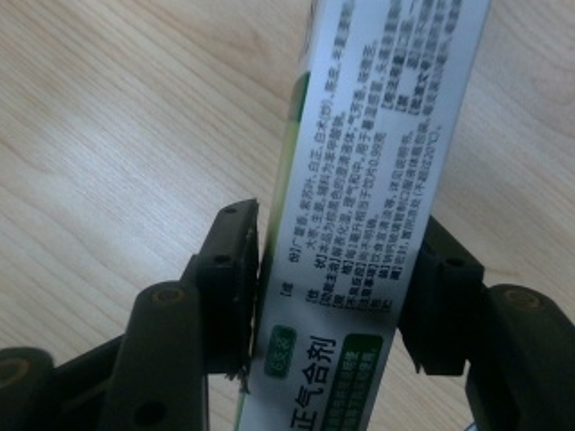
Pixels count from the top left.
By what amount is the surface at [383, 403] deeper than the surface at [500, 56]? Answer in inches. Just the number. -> 1.5
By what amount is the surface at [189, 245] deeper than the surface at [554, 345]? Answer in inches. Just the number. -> 4.3
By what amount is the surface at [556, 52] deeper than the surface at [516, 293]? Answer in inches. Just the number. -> 3.2
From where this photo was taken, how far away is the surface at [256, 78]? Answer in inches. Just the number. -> 6.0
